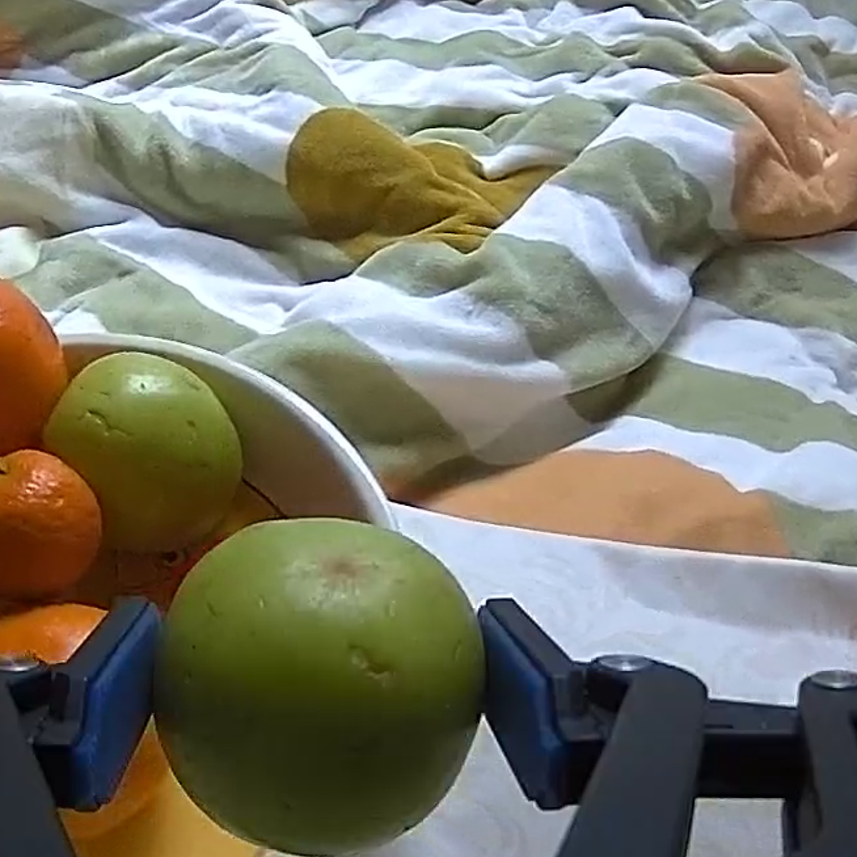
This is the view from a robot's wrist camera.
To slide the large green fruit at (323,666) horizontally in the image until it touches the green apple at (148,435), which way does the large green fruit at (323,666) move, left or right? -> left
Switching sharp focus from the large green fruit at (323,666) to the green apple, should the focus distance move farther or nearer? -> farther
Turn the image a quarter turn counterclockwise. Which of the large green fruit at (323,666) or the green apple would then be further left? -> the green apple
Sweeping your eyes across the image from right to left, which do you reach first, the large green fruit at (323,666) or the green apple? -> the large green fruit
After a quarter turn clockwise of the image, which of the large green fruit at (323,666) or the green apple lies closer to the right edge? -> the green apple
